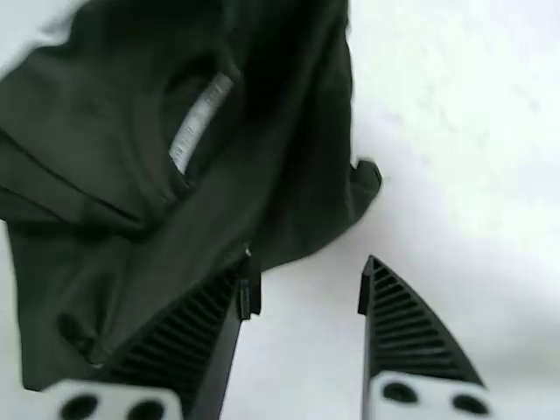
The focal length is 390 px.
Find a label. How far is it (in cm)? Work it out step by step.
Pixel: (200, 122)
Edges: (186, 114), (207, 126)
Size in pixels = √((207 − 186)² + (126 − 114)²) = 24 px
Actual size ≈ 1.5 cm
Depth = focal length × actual size ÷ size in pixels = 390 × 1.5 ÷ 24 = 24.4 cm
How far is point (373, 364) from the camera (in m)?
0.085
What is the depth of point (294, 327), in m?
0.269
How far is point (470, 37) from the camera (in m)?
0.239
